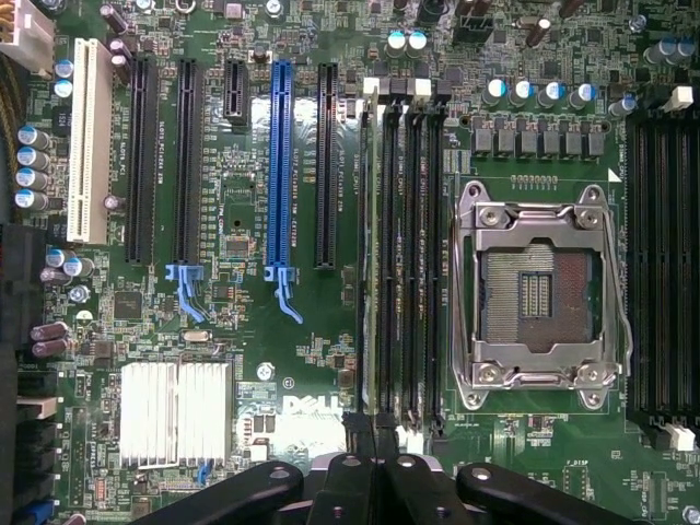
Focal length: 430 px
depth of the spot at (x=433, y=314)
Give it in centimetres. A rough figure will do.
~20 centimetres

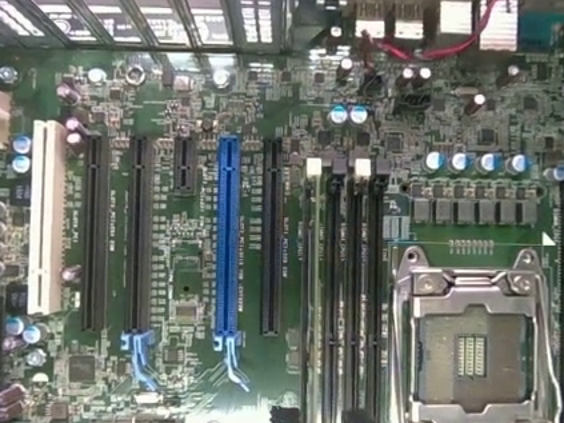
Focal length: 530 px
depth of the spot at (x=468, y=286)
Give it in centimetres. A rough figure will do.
~25 centimetres

